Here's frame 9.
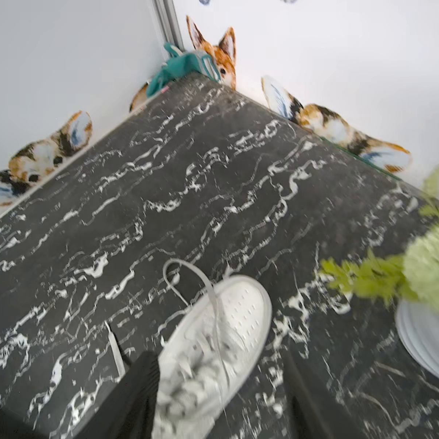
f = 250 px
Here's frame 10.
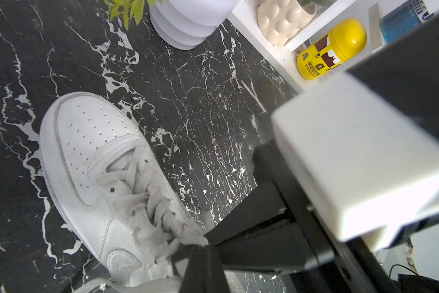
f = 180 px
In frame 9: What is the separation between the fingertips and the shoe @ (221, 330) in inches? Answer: 6.9 inches
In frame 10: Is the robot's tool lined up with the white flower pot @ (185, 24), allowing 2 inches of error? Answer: no
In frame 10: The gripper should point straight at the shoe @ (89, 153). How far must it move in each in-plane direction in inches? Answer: 3.9 inches left; 0.8 inches up
